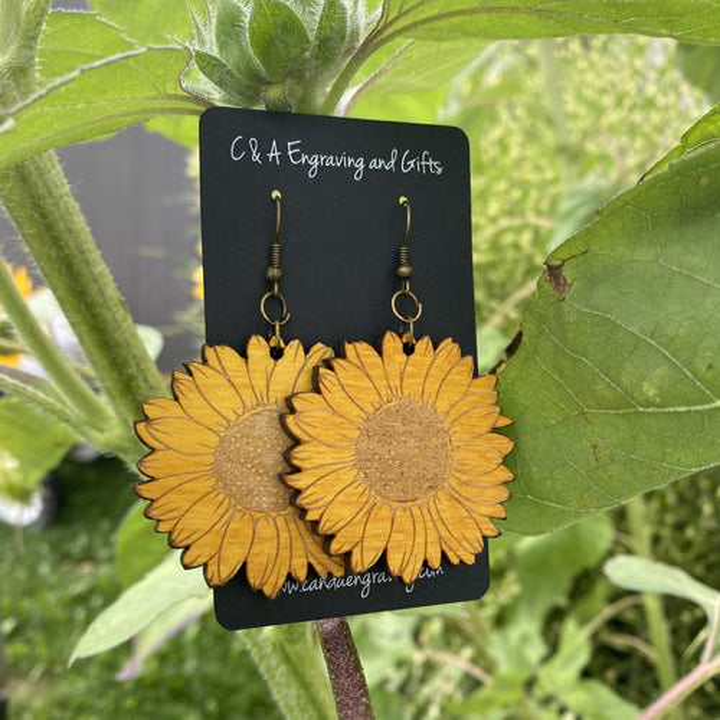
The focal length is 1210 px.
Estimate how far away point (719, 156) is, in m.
0.195
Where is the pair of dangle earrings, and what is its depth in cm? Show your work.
Position in the image: (326, 452)
Edges: (141, 470), (507, 438)
Apparent span = √((507 − 141)² + (470 − 438)²) = 367 px
Real span ≈ 6.5 cm
Distance = focal length × real span ÷ apparent span = 1210 × 6.5 ÷ 367 = 21.4 cm
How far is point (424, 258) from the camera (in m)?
0.227
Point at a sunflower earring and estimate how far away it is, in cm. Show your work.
Position in the image: (235, 455)
Edges: (223, 582), (275, 190)
Apparent span = √((275 − 223)² + (582 − 190)²) = 395 px
Real span ≈ 6.8 cm
Distance = focal length × real span ÷ apparent span = 1210 × 6.8 ÷ 395 = 20.8 cm
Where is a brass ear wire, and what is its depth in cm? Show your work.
Position in the image: (275, 284)
Edges: (275, 350), (277, 190)
Apparent span = √((277 − 275)² + (350 − 190)²) = 160 px
Real span ≈ 2.8 cm
Distance = focal length × real span ÷ apparent span = 1210 × 2.8 ÷ 160 = 21.2 cm
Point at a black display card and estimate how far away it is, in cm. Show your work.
Position in the image: (334, 281)
Edges: (326, 117), (356, 614)
Apparent span = √((356 − 326)² + (614 − 117)²) = 498 px
Real span ≈ 9.0 cm
Distance = focal length × real span ÷ apparent span = 1210 × 9.0 ÷ 498 = 21.9 cm
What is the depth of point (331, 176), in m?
0.218
